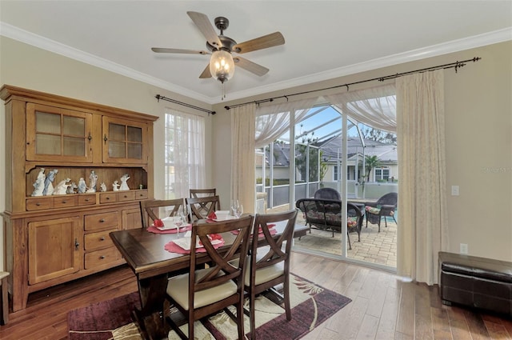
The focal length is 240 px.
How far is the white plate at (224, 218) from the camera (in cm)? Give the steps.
Edge pixels: (212, 219), (236, 218)
Physical size ≈ 25.3 cm
Apparent size = sqrt((236 - 212)^2 + (219 - 218)^2) = 24 px
Depth = focal length * physical size / apparent size = 240 * 25.3 / 24 = 253.0 cm
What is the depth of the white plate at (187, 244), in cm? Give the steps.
Edge pixels: (172, 242), (224, 242)
Physical size ≈ 39.0 cm
Apparent size = 224 - 172 = 52 px
Depth = focal length * physical size / apparent size = 240 * 39.0 / 52 = 180.0 cm
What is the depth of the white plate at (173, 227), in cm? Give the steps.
Edge pixels: (151, 228), (190, 226)
Physical size ≈ 37.6 cm
Apparent size = sqrt((190 - 151)^2 + (228 - 226)^2) = 39 px
Depth = focal length * physical size / apparent size = 240 * 37.6 / 39 = 231.4 cm
